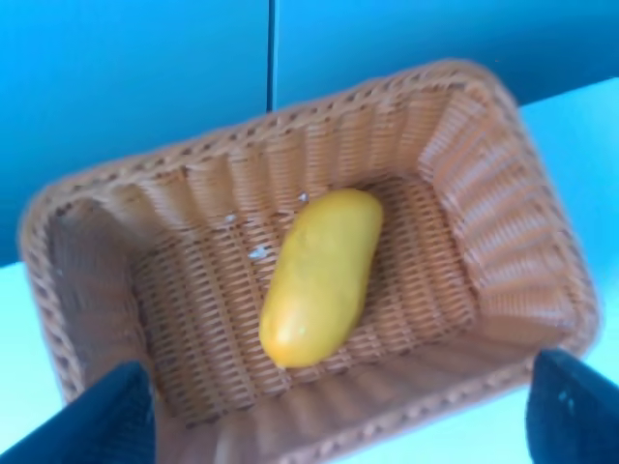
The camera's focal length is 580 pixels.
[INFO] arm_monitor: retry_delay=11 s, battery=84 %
Prompt: What's the camera's distance to the basket at (572,289)?
Response: 333 millimetres

Prompt: From the basket at (572,289), how far is the spot at (290,342)?
Response: 164 millimetres

Prompt: distance from camera to the spot at (318,266)?
Response: 361 millimetres

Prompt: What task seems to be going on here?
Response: Possibly picking up or placing the yellow object

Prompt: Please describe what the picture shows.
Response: Seen from above, a brown woven basket holds one smooth yellow object shaped a bit like a potato or mango, with blue surfaces around it and dark blurry shapes at the bottom corners.

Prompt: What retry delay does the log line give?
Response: 11 s

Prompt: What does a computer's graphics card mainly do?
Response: Renders images for the display

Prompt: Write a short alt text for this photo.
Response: A yellow, rounded, elongated object lies in a brown woven basket.

Prompt: Camera-to-spot at (219,177) range?
Response: 350 millimetres

